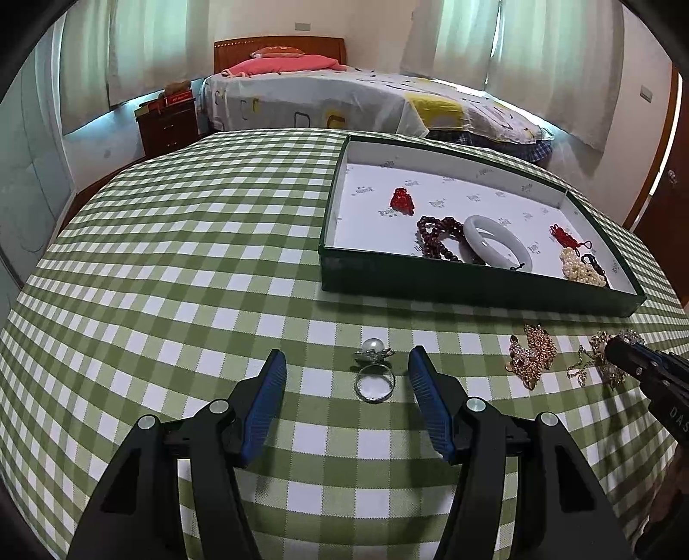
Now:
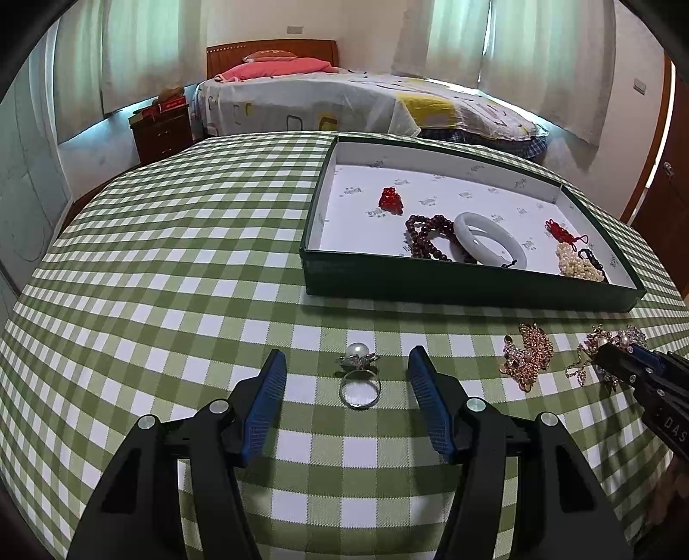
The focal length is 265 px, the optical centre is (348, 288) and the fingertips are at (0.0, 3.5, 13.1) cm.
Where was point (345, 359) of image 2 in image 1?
[361, 354]
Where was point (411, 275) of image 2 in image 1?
[423, 274]
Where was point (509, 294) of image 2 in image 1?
[515, 295]
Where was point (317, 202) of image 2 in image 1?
[332, 200]
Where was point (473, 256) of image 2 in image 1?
[481, 258]
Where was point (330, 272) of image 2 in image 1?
[348, 269]
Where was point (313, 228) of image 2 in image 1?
[329, 226]
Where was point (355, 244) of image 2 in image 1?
[369, 242]
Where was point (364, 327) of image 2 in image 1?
[377, 324]
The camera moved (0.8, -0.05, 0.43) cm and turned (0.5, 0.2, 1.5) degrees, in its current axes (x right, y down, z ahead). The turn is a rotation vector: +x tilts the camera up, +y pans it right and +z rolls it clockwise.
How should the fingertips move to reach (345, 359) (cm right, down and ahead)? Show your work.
Same point in image 1: (361, 354)
Lens distortion: small
Corrected for the turn = (361, 354) rotated by (-0.5, -0.2, -1.5) degrees = (362, 356)
Parallax in x = 362 − 345 = 17 px
Pixels from centre = 362 − 348 = 14 px
Depth = (focal length × move right − pixels from centre × move ahead) / parallax = (265 × 0.8 − 14 × 0.43) / 17 = (212 − 6.02) / 17 = 205.98 / 17 = 12.1 cm
Right of the camera = (x − centre x) × depth / focal length = (345 − 348) × 12.1 / 265 = -0.1 cm
Down from the camera = (y − centre y) × depth / focal length = (359 − 288) × 12.1 / 265 = 3.2 cm
From the fingertips = (right, down, depth) − fingertips = (-0.1, 3.2, 12.1) − (0.0, 3.5, 13.1) = (-0.1, -0.3, -1.0) cm
Between the fingers? yes
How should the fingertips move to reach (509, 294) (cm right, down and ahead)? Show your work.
Same point in image 1: (515, 295)
Lens distortion: too large to triangulate
Depth by eye ≈ 14.4 cm
Right of the camera ≈ 10.1 cm
Down from the camera ≈ 0.4 cm
From the fingertips = (right, down, depth) − fingertips = (10.1, 0.4, 14.4) − (0.0, 3.5, 13.1) = (10.1, -3.1, 1.3) cm
Between the fingers? no
